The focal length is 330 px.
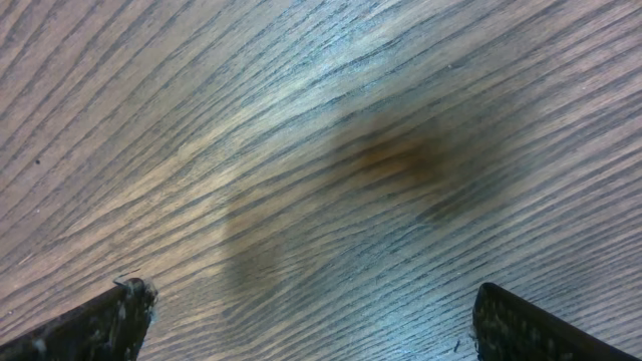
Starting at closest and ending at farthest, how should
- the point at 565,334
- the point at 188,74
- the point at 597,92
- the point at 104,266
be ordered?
the point at 565,334 → the point at 597,92 → the point at 188,74 → the point at 104,266

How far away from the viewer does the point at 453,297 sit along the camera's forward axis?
5.28 inches

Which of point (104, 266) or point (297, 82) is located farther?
point (104, 266)

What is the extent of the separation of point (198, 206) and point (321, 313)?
7.4 cm

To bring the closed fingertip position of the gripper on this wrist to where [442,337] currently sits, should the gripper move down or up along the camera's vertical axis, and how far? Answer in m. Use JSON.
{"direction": "down", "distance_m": 0.033}

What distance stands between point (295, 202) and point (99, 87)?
101 mm

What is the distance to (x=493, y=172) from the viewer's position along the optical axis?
0.400ft

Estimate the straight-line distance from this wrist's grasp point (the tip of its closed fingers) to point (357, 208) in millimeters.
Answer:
48

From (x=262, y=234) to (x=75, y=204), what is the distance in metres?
0.10

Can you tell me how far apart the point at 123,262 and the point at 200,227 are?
4.8cm

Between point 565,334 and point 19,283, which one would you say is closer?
point 565,334

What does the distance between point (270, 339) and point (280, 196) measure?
7.1 centimetres

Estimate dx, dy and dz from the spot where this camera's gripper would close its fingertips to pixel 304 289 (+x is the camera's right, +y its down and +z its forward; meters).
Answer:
(-0.006, 0.015, 0.051)

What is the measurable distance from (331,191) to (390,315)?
6.1cm

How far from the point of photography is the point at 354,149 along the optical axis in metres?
0.13

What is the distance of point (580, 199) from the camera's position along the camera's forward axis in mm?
118

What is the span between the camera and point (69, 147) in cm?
15.2

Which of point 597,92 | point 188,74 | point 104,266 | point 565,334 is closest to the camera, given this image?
point 565,334

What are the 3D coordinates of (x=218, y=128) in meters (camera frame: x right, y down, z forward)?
(-0.042, -0.021, 0.137)

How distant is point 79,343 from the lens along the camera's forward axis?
65 millimetres

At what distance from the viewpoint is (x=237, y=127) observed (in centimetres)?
13.6

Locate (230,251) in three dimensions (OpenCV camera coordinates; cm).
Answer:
(-4.0, 3.3, 14.8)

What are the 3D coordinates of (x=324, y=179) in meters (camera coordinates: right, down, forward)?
(0.003, 0.000, 0.134)

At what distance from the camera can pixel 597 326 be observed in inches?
4.97

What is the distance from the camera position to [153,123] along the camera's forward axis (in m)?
0.14

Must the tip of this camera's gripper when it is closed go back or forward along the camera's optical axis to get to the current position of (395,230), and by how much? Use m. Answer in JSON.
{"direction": "forward", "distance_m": 0.038}
